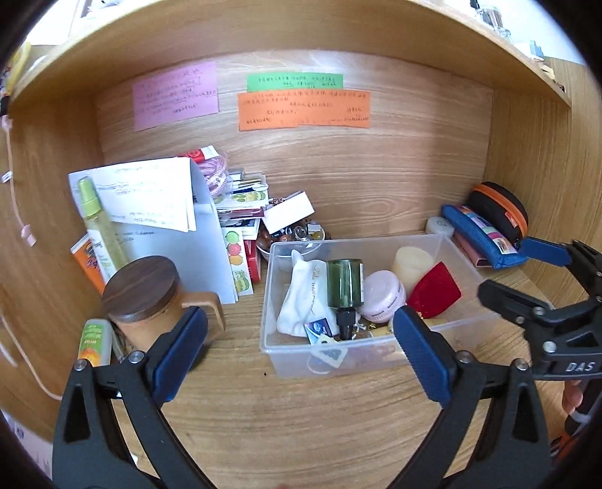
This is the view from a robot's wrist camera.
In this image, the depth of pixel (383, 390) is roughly 8 inches.
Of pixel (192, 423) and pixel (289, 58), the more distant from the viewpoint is pixel (289, 58).
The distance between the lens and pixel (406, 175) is 15 inches.
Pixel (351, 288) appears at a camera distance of 9 inches.
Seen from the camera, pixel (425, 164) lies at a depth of 15 inches.
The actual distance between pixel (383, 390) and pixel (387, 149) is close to 14 inches.
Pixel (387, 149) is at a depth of 14 inches.
